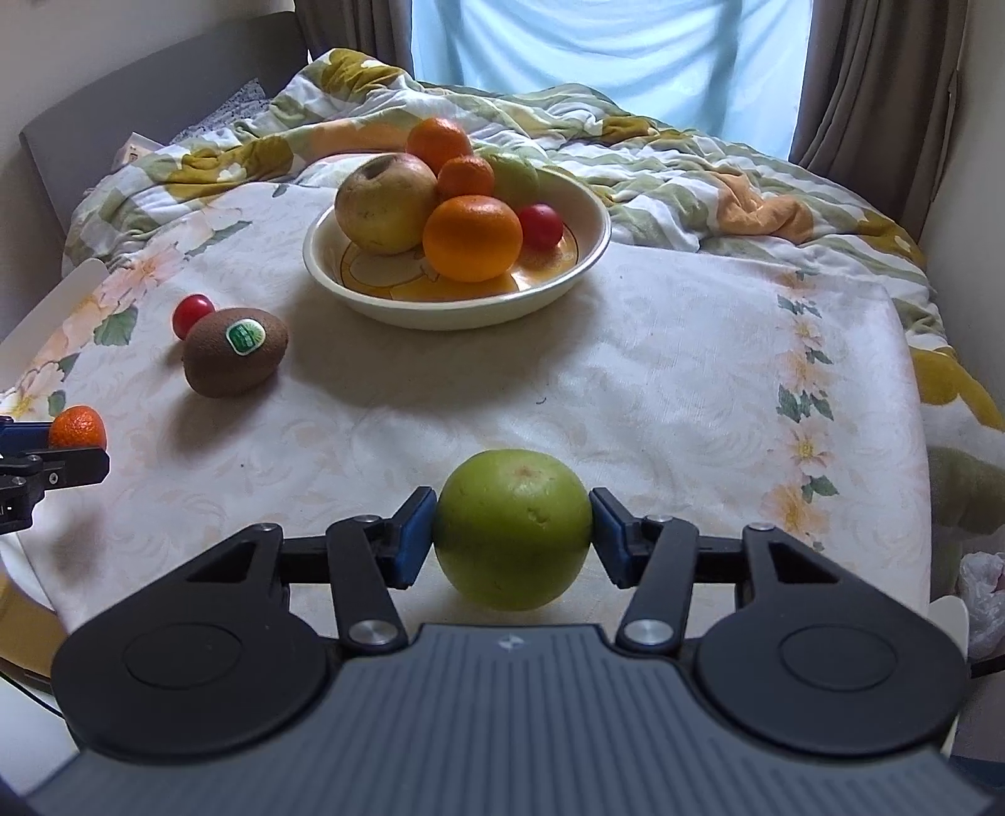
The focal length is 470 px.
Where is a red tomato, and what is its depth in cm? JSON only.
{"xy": [541, 226], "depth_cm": 28.9}
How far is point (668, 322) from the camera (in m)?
0.262
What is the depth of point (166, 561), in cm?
16.2
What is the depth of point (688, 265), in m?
0.310
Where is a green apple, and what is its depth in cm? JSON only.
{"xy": [512, 536], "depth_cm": 11.1}
